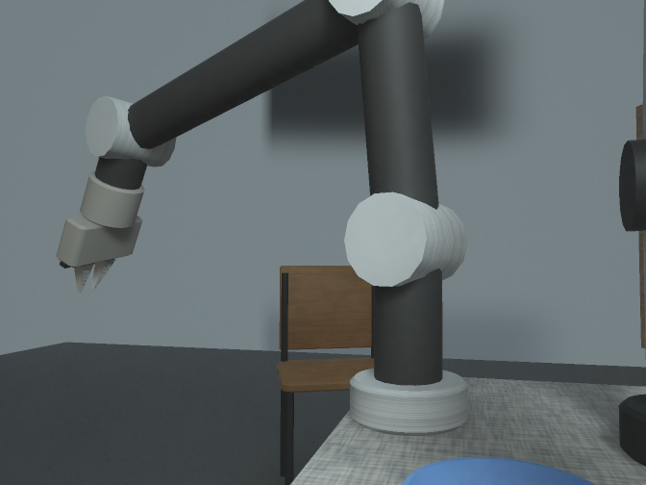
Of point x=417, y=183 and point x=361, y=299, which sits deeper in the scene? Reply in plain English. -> That would be point x=361, y=299.
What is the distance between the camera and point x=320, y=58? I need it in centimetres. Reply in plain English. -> Roughly 51.0 cm from the viewpoint.
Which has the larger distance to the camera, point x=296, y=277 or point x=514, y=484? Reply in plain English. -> Point x=296, y=277 is the farther one.
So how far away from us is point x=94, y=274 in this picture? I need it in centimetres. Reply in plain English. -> I'd estimate 77.9 cm.
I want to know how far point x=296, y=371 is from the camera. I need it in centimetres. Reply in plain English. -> Point x=296, y=371 sits about 185.4 cm away.
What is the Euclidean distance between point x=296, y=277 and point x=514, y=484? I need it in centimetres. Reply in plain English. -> Best guess: 182.7 cm.
